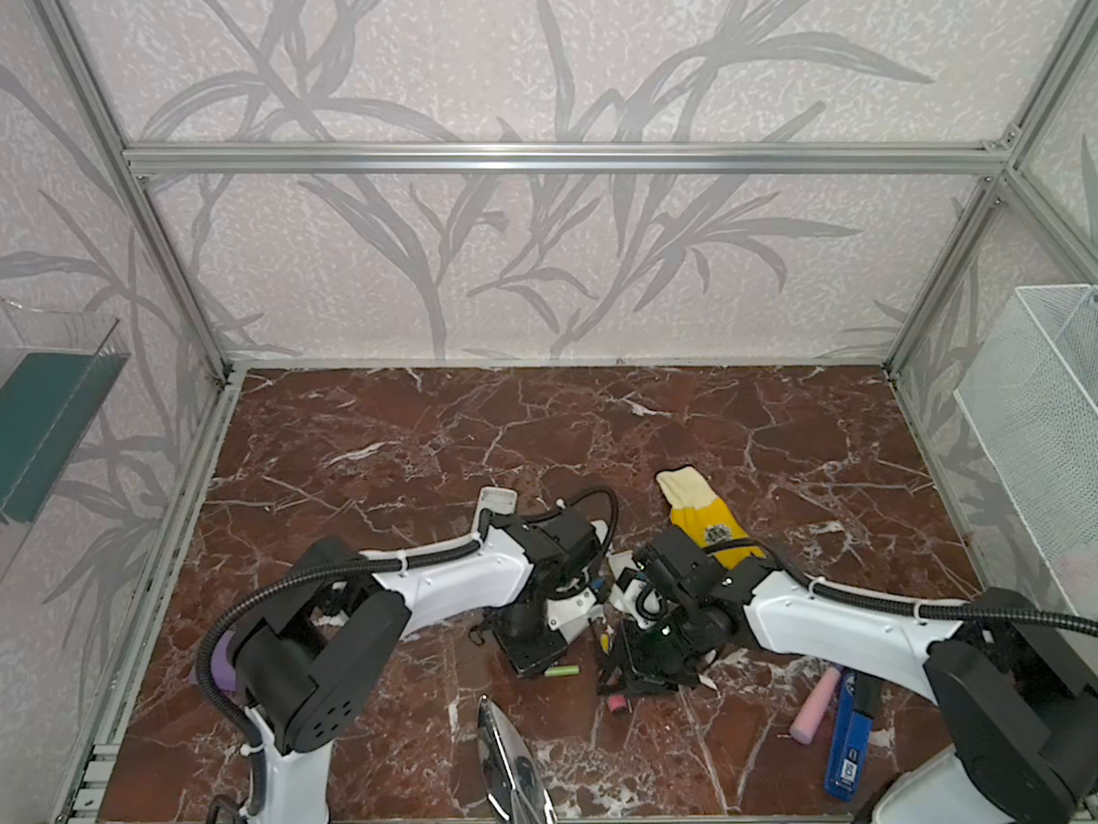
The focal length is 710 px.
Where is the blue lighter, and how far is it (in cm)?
(850, 737), 80.8 cm
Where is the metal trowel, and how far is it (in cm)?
(519, 798), 80.8 cm
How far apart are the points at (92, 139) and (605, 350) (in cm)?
82.4
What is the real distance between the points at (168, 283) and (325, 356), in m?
0.28
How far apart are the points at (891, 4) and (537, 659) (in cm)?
88.0
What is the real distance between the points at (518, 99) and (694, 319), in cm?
48.8
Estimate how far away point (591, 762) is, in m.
0.83
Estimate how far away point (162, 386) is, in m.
1.12
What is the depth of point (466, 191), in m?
1.04
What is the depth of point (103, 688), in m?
0.94
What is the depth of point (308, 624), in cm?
52.7
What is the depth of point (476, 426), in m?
1.17
